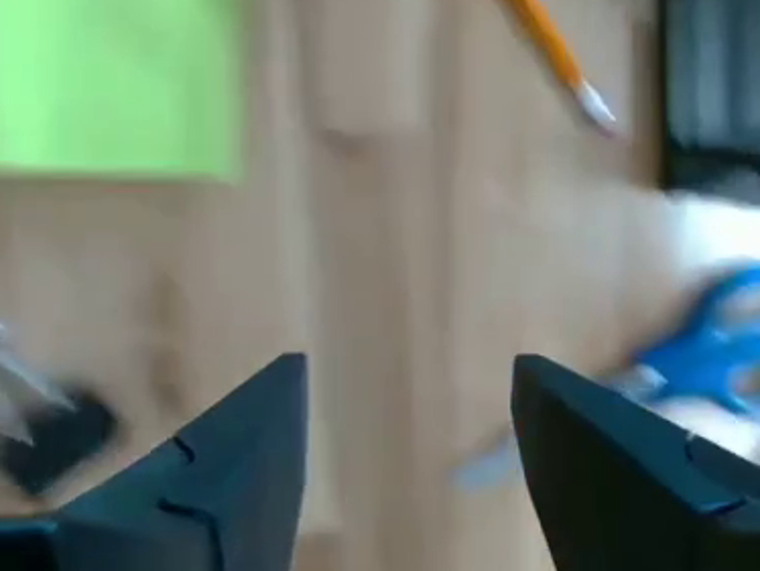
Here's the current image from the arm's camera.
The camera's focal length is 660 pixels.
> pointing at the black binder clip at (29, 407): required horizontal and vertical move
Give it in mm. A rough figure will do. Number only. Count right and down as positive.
(-107, 51)
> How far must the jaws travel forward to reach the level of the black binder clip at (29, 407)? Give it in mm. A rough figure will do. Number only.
71
